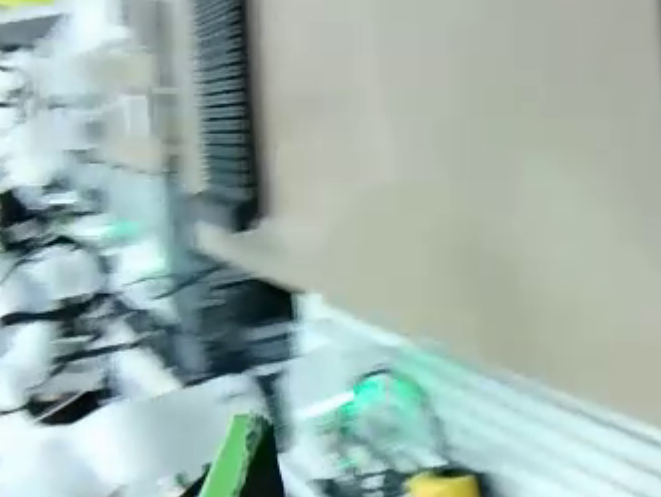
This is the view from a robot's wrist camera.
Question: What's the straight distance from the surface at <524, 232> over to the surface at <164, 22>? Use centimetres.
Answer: 149.6 centimetres.

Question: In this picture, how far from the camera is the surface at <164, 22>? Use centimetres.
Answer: 173.3 centimetres.

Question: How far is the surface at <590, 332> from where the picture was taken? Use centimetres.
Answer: 41.8 centimetres.

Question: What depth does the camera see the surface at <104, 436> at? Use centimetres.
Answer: 89.2 centimetres.

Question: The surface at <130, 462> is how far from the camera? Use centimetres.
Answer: 88.2 centimetres.

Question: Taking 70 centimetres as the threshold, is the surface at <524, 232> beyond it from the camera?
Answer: No.

